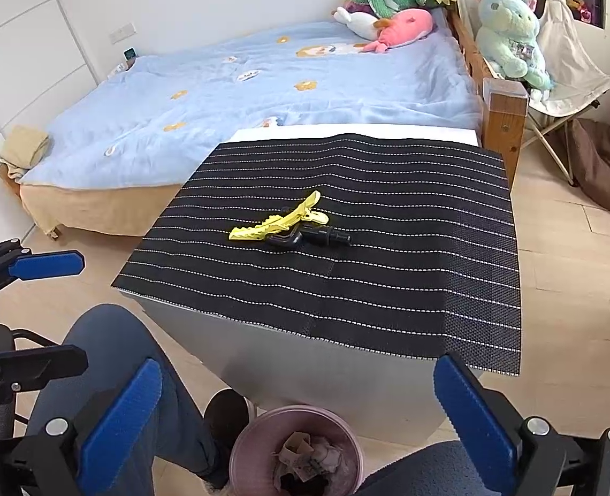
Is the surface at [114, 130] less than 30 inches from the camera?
No

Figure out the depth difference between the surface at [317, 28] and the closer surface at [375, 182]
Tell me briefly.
Roughly 34.8 inches farther from the camera.

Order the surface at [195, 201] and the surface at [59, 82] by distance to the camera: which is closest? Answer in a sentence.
The surface at [195, 201] is the nearer one.

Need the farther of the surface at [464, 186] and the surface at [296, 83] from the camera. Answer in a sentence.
The farther one is the surface at [296, 83].

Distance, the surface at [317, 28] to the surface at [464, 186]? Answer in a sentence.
My estimate is 51.8 inches.

